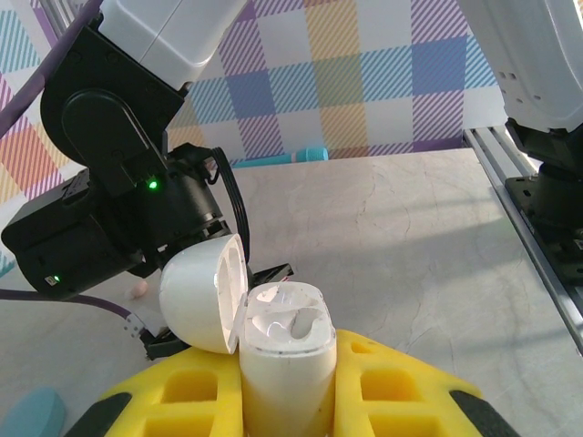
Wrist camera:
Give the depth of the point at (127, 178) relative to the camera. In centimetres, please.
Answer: 19.8 cm
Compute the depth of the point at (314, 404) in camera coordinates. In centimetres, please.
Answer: 6.6 cm
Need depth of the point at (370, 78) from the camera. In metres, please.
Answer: 0.656 m
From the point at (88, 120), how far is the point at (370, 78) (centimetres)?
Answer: 58.1 cm
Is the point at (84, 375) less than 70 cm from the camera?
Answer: Yes
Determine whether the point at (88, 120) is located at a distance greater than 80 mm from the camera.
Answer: Yes
